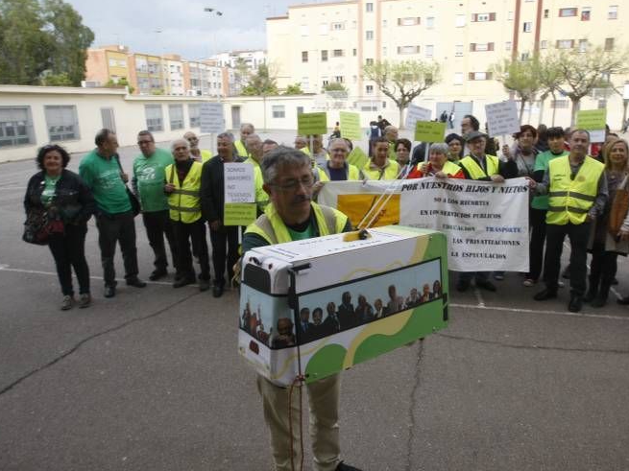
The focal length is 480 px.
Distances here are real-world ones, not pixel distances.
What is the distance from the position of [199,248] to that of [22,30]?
5222cm

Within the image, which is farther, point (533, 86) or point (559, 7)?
point (559, 7)

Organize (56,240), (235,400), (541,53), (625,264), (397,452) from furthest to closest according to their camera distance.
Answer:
(541,53) → (625,264) → (56,240) → (235,400) → (397,452)

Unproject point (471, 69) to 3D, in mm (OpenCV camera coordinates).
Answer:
(19146, -20295, 57709)

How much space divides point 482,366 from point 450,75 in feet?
197

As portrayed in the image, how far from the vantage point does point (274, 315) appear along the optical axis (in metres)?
1.79

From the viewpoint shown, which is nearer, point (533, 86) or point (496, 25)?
point (533, 86)

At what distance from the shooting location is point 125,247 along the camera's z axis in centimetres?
653

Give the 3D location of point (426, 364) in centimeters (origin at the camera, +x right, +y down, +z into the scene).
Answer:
(101, 116, 426)

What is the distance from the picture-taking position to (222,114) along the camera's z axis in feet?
28.3

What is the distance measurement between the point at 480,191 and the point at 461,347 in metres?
2.05

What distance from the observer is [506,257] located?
226 inches

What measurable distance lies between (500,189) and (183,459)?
4440 millimetres

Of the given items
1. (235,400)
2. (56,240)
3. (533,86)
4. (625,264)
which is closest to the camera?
(235,400)

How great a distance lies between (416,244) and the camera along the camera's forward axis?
6.73 ft

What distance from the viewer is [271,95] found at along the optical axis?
52.1 m

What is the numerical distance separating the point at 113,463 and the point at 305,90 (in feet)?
217

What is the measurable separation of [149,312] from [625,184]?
5.59 m

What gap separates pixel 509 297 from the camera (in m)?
5.84

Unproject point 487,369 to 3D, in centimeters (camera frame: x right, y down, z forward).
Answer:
(152, 118, 414)

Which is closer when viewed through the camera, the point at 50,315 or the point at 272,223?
the point at 272,223

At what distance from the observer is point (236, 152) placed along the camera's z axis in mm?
7363

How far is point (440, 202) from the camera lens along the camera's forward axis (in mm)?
5809
